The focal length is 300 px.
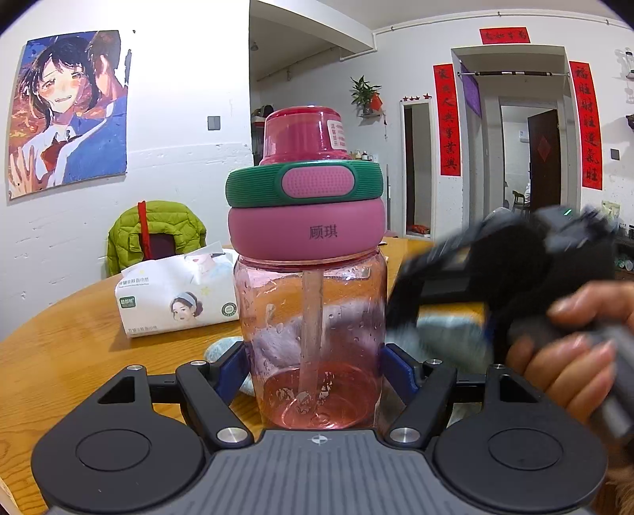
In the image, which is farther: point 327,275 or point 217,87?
point 217,87

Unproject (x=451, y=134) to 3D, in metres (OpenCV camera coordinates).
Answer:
(1.158, -1.287, 2.221)

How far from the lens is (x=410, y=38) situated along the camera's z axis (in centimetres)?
206.9

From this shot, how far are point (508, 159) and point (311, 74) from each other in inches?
107.02

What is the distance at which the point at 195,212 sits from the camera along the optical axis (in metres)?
1.526

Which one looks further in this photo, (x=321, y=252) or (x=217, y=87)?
(x=217, y=87)

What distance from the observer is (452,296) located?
6.36 inches

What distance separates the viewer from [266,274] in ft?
0.335

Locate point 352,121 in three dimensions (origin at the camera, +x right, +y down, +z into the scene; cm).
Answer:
(32.9, -167.5, 282.2)

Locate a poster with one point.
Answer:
(67, 111)

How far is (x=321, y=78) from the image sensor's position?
9.412 feet

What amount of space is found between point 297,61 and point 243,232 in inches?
157.47

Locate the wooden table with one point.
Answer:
(59, 356)

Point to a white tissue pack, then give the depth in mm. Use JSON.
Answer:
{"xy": [178, 293], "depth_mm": 311}

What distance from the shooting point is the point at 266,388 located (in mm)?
118

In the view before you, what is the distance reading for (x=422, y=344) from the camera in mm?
165

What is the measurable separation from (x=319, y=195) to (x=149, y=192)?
1.563 metres

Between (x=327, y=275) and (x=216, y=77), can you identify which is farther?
(x=216, y=77)

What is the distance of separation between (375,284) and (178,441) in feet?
0.277

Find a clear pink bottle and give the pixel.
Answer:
(312, 324)

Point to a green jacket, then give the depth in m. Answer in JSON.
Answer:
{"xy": [173, 216], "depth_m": 1.276}

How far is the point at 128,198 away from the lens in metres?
1.219
